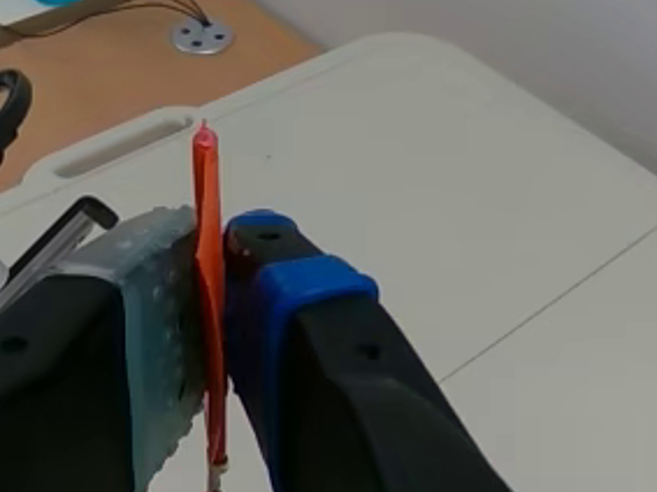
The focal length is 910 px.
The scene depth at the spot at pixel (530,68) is 83.0 cm.
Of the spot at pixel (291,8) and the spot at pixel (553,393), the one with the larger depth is the spot at pixel (291,8).
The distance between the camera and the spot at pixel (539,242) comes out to 57.5 cm.
